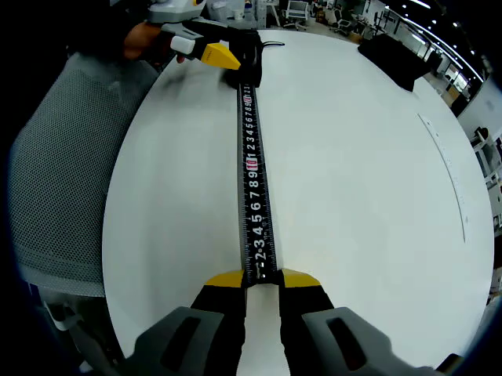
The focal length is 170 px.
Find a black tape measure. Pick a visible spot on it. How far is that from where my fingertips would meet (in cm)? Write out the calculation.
Where the fingertips would meet: pixel (261, 268), depth ≈ 12.5 cm
Black tape measure: pixel (256, 229), depth ≈ 12.6 cm
Ahead = object depth - fingertip depth = 12.6 - 12.5 = 0.1 cm
Right of the fingertips ≈ -0.4 cm
Down from the fingertips ≈ -3.4 cm
Total distance = √(ahead² + right² + down²) = √(0.1² + (-0.4)² + (-3.4)²) = 3.4 cm
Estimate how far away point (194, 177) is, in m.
0.158
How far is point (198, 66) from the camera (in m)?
0.252
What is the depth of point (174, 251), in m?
0.132
